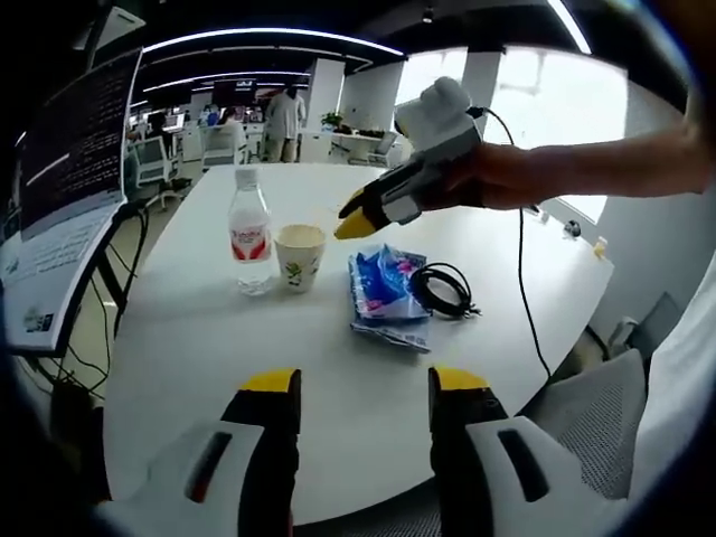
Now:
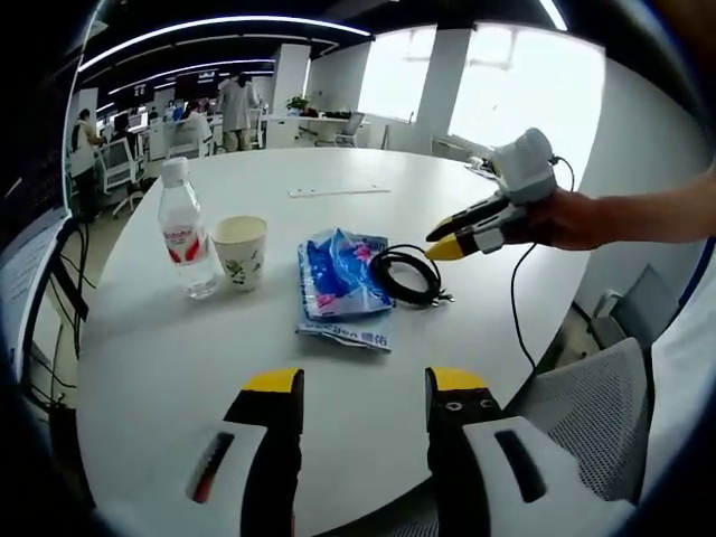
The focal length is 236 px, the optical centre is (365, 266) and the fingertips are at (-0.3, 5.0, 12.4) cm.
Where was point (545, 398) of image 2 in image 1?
[558, 405]
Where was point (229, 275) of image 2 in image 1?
[286, 276]
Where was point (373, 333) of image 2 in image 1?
[414, 336]
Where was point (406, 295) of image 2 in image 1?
[442, 307]
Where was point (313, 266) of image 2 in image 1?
[363, 276]
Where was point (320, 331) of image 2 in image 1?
[372, 330]
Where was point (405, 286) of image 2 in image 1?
[441, 299]
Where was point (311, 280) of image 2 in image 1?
[361, 287]
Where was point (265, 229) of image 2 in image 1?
[324, 239]
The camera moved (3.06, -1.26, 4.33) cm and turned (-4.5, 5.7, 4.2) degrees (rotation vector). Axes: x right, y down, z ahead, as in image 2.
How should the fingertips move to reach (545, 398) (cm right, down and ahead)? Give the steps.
Match in image 1: (558, 405)
Lens distortion: noticeable, but triangulation still works here
Corrected for the turn = (558, 405) rotated by (4.5, -5.7, -4.2) degrees = (523, 360)
Shift in y = 360 - 398 = -38 px
Pixels from centre = 360 - 266 = 94 px
Depth = (focal length · move down - pixels from centre · move ahead) / shift = (236 · (-1.26) - 94 · 4.33) / (-38) = (-297.36 - 407.02) / (-38) = -704.38 / (-38) = 18.5 cm
Right of the camera ≈ 21.5 cm
Down from the camera ≈ 15.8 cm
From the fingertips = (right, down, depth) - fingertips = (21.5, 15.8, 18.5) - (-0.3, 5.0, 12.4) = (21.8, 10.8, 6.1) cm
Between the fingers? no
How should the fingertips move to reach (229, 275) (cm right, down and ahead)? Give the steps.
Match in image 1: (286, 276)
Lens distortion: too large to triangulate
Depth by eye ≈ 26.1 cm
Right of the camera ≈ -17.0 cm
Down from the camera ≈ 1.1 cm
From the fingertips = (right, down, depth) - fingertips = (-17.0, 1.1, 26.1) - (-0.3, 5.0, 12.4) = (-16.7, -3.9, 13.7) cm
Between the fingers? no
